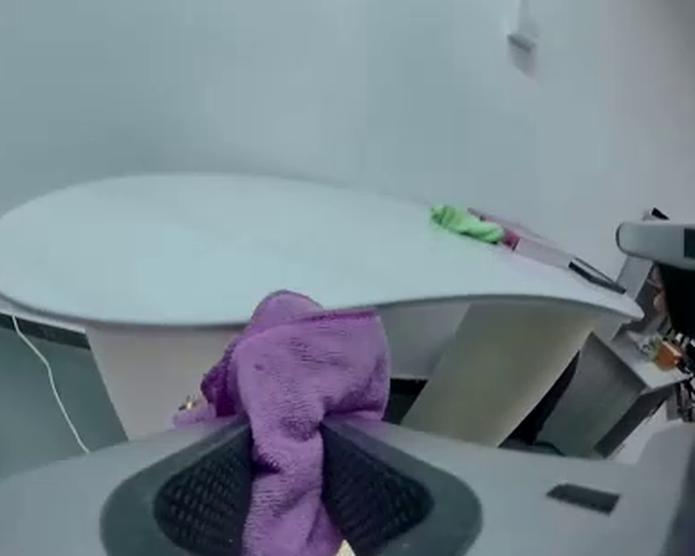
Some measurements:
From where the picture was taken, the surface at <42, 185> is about 50.0 centimeters away.
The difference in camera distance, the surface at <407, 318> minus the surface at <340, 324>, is 86.0 centimeters.
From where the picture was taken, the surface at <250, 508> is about 8.6 centimeters away.
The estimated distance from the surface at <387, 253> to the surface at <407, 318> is 71.7 centimeters.
